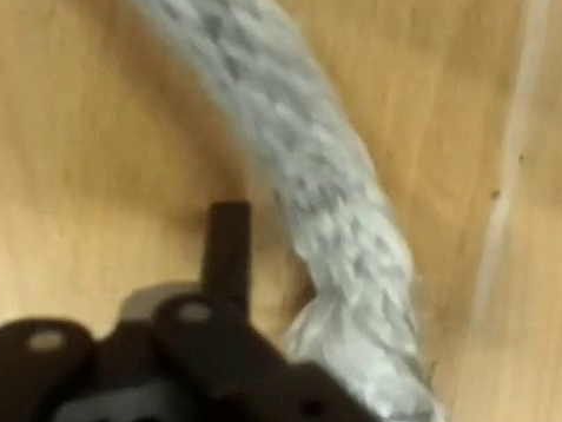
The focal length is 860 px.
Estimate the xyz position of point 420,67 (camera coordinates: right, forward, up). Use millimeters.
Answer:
(27, 167, 28)

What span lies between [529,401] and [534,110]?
7.1cm

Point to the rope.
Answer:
(246, 70)

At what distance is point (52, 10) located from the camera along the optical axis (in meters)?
0.144

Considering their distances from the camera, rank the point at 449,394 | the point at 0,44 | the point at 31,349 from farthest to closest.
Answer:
the point at 449,394 > the point at 0,44 > the point at 31,349

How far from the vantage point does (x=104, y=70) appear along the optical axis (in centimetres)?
14.8

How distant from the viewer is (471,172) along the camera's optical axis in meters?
0.177

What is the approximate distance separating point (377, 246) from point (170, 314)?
0.061 metres

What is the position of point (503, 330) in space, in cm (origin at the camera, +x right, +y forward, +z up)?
(5.0, 19.3, -2.7)

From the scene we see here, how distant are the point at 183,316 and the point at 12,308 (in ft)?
0.157

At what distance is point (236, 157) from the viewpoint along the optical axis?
0.161 m

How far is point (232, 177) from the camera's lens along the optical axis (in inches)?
6.36

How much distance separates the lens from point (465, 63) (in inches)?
6.68

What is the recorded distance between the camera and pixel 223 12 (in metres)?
0.150

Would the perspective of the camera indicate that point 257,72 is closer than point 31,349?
No

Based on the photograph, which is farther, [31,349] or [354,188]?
[354,188]

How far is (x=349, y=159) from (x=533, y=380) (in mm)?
76

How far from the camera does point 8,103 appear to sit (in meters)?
0.145
